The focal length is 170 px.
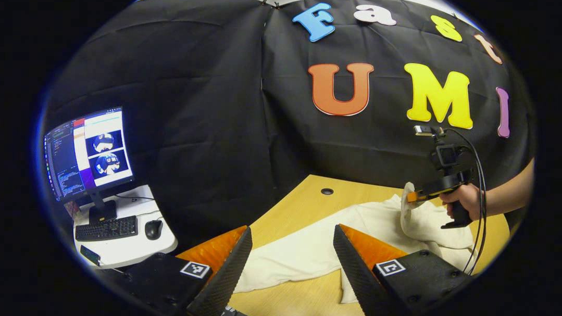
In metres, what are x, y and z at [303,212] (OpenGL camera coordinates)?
(0.074, -0.204, -0.521)

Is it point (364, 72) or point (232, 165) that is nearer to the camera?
point (364, 72)

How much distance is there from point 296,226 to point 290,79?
75.3cm

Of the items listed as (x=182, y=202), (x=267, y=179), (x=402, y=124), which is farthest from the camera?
(x=267, y=179)

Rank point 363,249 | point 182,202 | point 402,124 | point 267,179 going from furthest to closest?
1. point 267,179
2. point 182,202
3. point 402,124
4. point 363,249

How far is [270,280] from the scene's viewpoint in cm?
26.4

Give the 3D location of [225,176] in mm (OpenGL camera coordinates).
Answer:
(-292, -110, -830)

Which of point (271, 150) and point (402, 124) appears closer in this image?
point (402, 124)

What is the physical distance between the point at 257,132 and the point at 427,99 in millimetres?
848

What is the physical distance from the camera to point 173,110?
634 millimetres

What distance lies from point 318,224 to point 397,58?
0.822 meters

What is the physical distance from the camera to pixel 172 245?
32.8cm

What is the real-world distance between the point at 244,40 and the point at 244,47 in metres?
0.056

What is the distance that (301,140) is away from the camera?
2.732 ft

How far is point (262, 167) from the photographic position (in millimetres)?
918

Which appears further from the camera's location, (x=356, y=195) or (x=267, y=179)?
(x=267, y=179)

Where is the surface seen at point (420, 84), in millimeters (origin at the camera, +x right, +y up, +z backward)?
(572, 359, -443)

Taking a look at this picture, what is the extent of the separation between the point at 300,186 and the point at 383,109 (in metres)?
0.528

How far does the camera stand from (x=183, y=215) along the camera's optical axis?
752 millimetres

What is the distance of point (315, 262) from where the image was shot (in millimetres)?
306

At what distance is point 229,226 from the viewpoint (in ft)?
2.927

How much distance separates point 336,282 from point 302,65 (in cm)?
96.2

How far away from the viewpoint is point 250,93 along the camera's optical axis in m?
0.805
